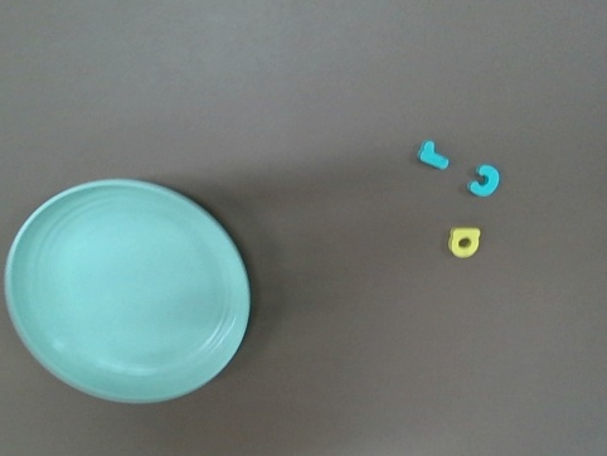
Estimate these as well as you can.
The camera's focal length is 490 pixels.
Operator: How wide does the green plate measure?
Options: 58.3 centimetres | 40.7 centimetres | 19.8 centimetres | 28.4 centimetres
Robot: 19.8 centimetres
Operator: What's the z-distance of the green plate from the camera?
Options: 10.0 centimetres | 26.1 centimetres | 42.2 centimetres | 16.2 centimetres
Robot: 42.2 centimetres
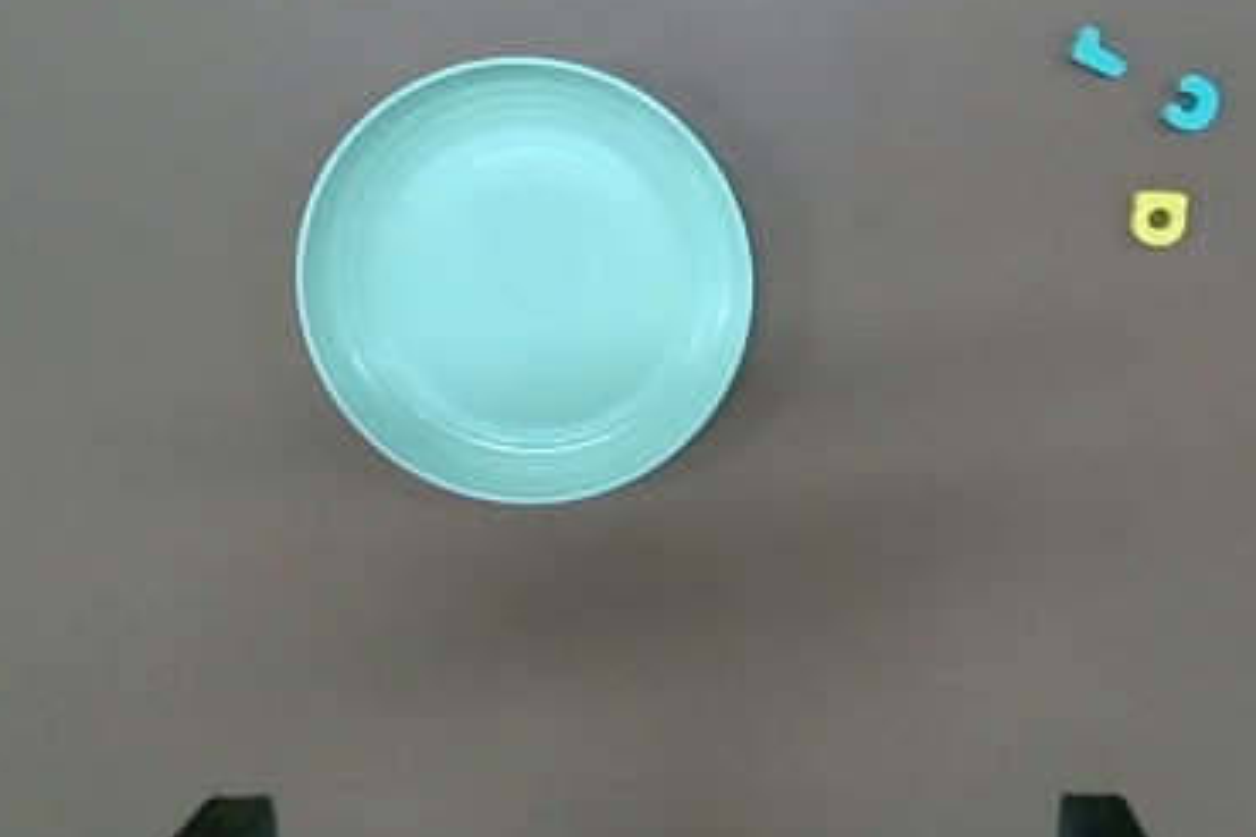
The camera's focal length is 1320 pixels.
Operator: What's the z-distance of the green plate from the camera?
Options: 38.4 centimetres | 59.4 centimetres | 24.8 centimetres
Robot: 59.4 centimetres
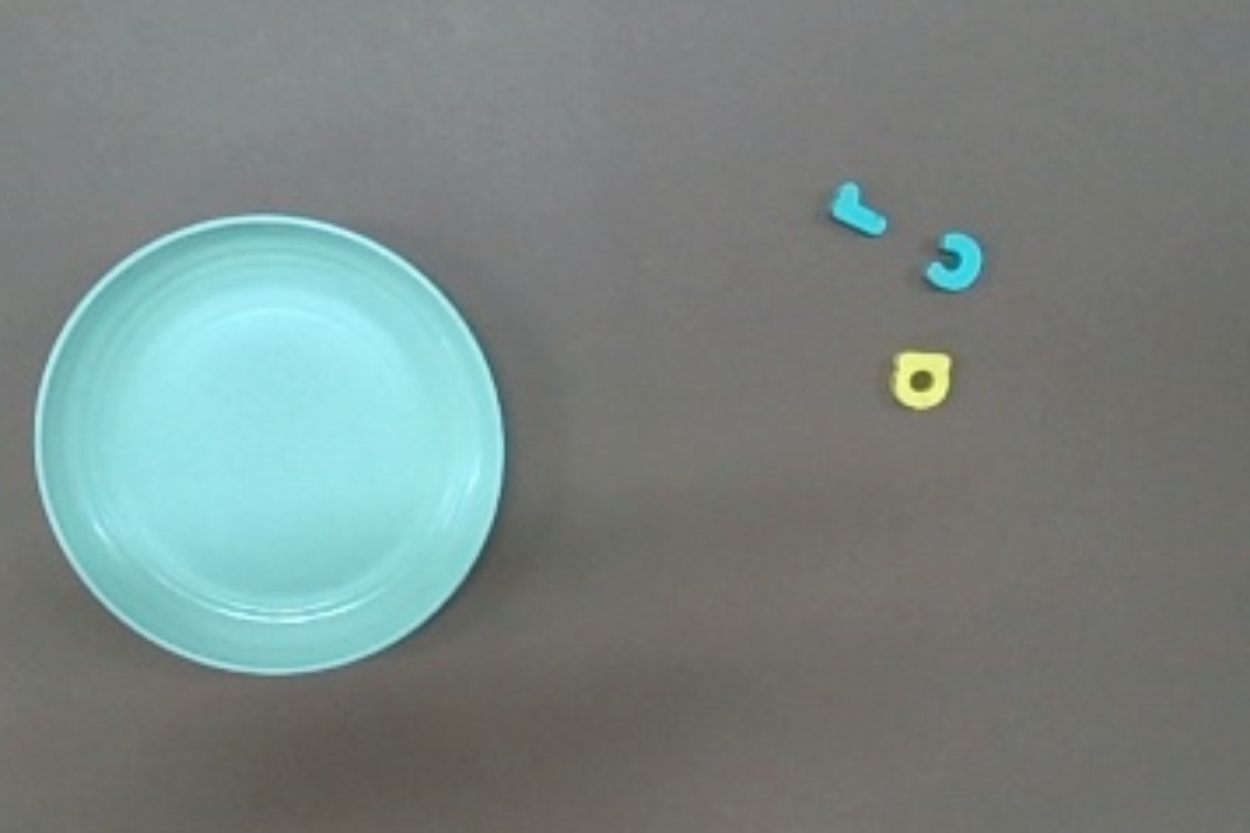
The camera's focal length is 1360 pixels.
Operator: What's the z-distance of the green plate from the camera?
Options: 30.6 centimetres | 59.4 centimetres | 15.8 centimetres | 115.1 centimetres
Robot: 59.4 centimetres
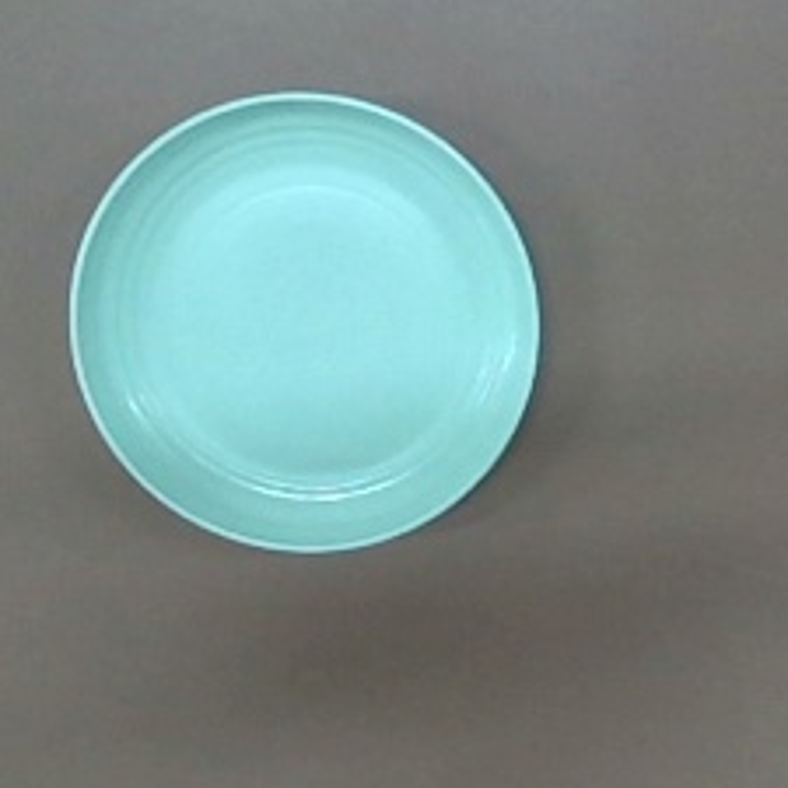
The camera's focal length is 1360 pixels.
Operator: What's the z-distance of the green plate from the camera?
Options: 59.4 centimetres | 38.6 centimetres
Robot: 59.4 centimetres
